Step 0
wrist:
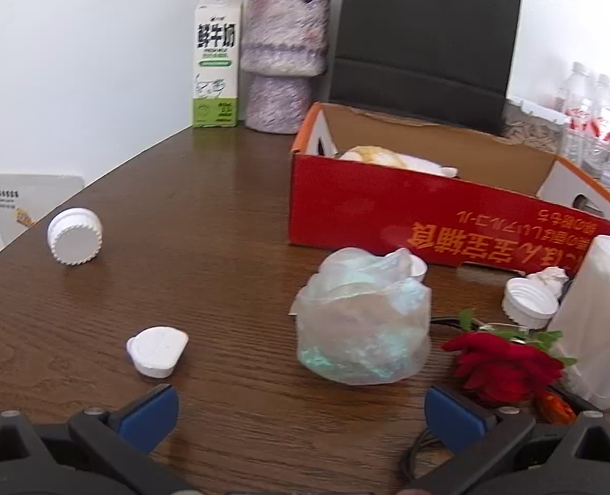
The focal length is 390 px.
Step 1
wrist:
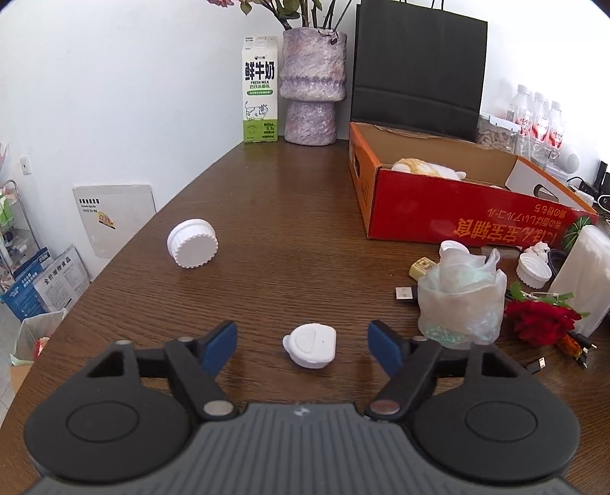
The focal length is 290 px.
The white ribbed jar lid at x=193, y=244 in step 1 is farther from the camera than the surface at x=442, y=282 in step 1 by 5.9 centimetres.
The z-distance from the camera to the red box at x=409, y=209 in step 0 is 25.8 centimetres.
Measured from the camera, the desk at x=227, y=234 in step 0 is 29.5 centimetres away.
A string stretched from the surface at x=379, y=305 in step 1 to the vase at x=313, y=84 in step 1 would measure 43.4 centimetres.
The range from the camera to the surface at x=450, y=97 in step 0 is 50.3 centimetres.
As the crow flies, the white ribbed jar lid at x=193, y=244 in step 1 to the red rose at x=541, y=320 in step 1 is 25.8 centimetres.
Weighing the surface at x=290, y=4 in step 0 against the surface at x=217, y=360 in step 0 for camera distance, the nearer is the surface at x=217, y=360 in step 0.
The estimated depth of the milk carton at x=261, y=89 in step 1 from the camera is 49.4 centimetres.
